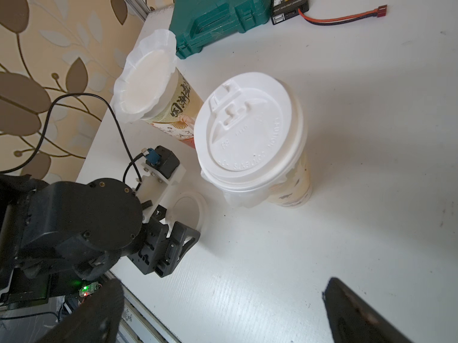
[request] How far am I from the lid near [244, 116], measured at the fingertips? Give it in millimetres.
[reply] The Euclidean distance from the gripper fingertips to the lid near [244, 116] is 111mm.
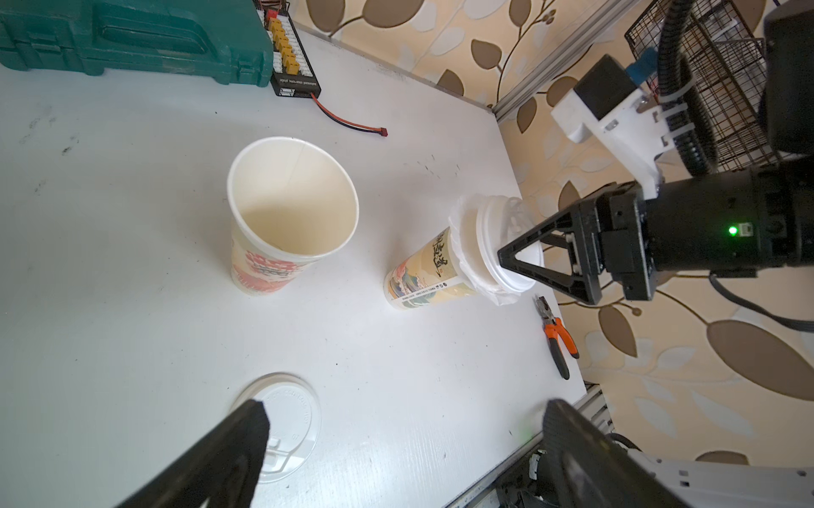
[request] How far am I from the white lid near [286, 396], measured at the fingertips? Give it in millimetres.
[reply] The Euclidean distance from the gripper fingertips to the white lid near [286, 396] is 240mm.
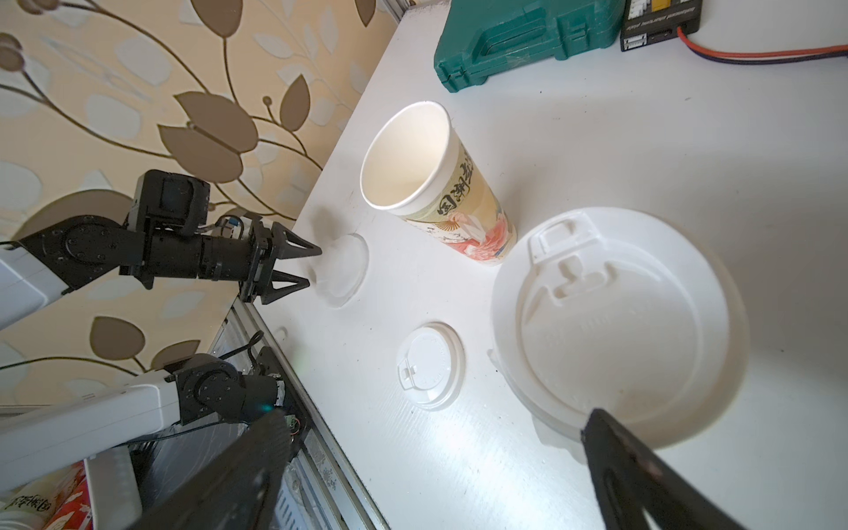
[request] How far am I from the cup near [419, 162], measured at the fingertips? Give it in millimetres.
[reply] The Euclidean distance from the gripper fingertips to the cup is 198mm.
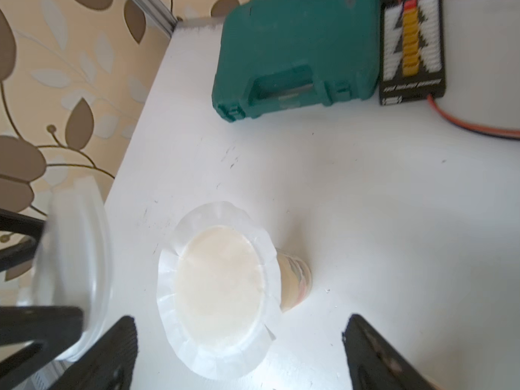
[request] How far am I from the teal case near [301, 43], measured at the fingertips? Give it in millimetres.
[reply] The Euclidean distance from the gripper fingertips to the teal case is 363mm.
